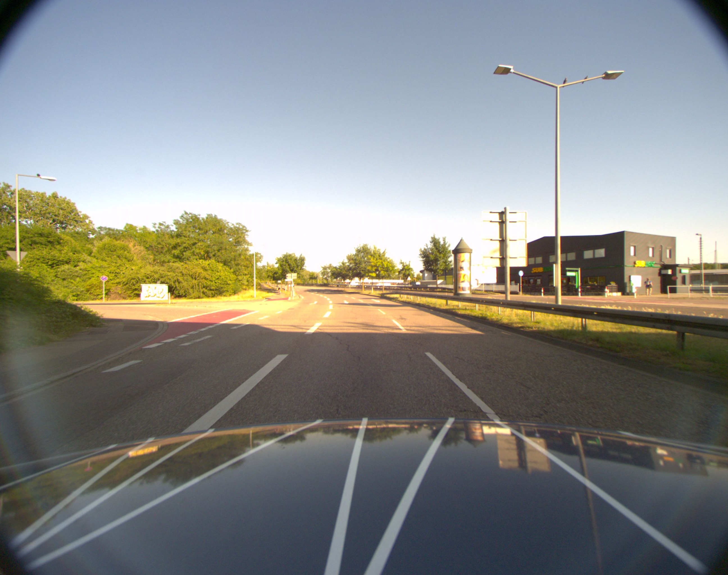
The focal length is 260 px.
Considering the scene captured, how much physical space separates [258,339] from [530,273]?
141 ft

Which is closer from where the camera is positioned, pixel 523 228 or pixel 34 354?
pixel 34 354

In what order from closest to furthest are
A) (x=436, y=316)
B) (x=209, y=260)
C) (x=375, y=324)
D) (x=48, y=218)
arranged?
(x=375, y=324) < (x=436, y=316) < (x=209, y=260) < (x=48, y=218)

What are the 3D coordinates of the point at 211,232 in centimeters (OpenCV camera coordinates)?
(-2832, -1065, 4703)

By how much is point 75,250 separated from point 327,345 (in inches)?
1979

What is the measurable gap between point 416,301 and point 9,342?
2074 centimetres

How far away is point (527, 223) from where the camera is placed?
1401 cm

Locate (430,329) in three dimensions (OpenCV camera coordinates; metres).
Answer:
(2.39, 1.44, 9.41)

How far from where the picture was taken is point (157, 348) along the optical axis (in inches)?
304

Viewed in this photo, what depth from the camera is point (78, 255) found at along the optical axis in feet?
111

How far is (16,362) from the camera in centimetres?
603

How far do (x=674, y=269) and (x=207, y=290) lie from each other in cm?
5972

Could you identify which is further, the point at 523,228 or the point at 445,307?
the point at 445,307

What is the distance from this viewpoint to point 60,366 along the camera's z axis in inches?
228

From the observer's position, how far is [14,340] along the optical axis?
6.74 metres

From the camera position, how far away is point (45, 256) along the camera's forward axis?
30945 millimetres

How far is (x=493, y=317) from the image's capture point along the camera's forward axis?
10583mm

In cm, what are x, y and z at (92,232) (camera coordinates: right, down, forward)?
(-6618, -1394, 6193)

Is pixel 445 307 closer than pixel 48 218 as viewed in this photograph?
Yes

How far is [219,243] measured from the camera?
44005 millimetres

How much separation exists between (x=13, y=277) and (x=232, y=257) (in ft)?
120

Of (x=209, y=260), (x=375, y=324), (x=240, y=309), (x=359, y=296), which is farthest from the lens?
(x=209, y=260)

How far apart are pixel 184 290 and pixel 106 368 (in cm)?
3421
